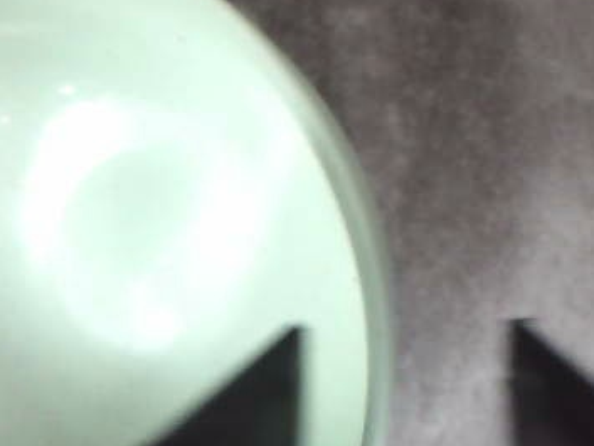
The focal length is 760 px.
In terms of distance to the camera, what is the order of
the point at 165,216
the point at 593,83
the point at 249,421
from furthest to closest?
the point at 165,216, the point at 593,83, the point at 249,421

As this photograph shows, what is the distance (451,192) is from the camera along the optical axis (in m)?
0.157

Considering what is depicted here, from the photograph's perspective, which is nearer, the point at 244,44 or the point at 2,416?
the point at 244,44

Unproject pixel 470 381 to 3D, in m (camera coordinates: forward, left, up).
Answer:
(0.162, -0.037, -0.034)

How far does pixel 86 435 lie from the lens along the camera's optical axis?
0.178 metres

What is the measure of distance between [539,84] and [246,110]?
5.9 centimetres

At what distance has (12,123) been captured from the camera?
0.167m

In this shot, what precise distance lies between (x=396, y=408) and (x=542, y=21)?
8.8 centimetres

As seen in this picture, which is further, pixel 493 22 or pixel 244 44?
pixel 493 22

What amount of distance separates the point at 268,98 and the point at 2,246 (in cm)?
7.4

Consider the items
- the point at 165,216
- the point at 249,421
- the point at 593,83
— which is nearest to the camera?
the point at 249,421

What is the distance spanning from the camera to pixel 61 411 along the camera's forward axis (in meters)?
0.179

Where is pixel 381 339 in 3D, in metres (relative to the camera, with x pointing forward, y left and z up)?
(0.112, -0.012, -0.017)

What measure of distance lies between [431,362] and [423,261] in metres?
0.022

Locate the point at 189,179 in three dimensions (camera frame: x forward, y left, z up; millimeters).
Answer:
(167, 23, 9)

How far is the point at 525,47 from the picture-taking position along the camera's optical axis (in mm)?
146

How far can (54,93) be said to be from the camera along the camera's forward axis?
0.533 ft

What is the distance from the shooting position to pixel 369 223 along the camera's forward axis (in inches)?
4.30

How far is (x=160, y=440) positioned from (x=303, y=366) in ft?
0.098

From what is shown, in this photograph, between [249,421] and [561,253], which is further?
[561,253]

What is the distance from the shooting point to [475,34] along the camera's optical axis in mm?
150

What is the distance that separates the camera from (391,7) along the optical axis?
155 millimetres

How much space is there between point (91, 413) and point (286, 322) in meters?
0.049
